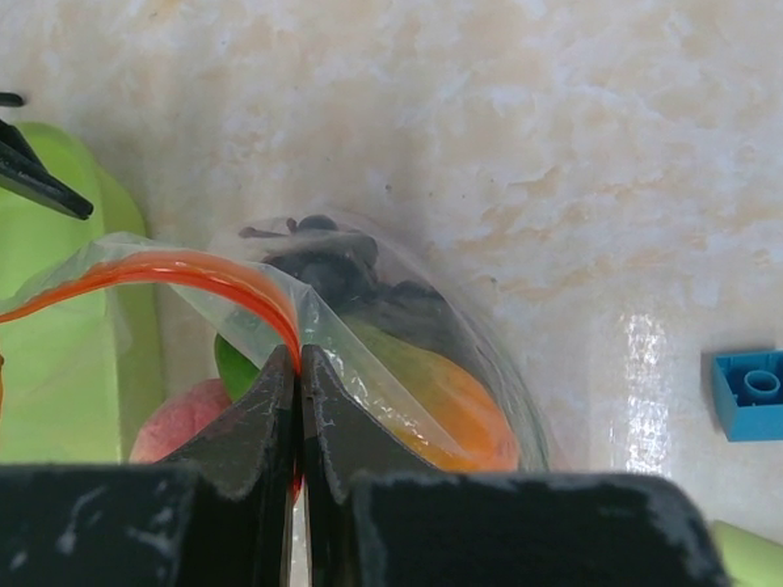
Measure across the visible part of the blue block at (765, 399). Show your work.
Physical size ≈ 4.0 cm
Endpoints: (762, 353), (768, 439)
Apparent size = √((768 - 762)² + (439 - 353)²) = 86 px
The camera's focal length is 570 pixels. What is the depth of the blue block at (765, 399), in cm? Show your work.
Depth = focal length · physical size / apparent size = 570 · 4.0 / 86 = 26.5 cm
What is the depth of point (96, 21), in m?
0.429
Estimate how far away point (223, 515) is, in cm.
4.3
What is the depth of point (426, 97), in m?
0.343
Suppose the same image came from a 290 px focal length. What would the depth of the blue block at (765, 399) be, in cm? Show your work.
Depth = focal length · physical size / apparent size = 290 · 4.0 / 86 = 13.5 cm
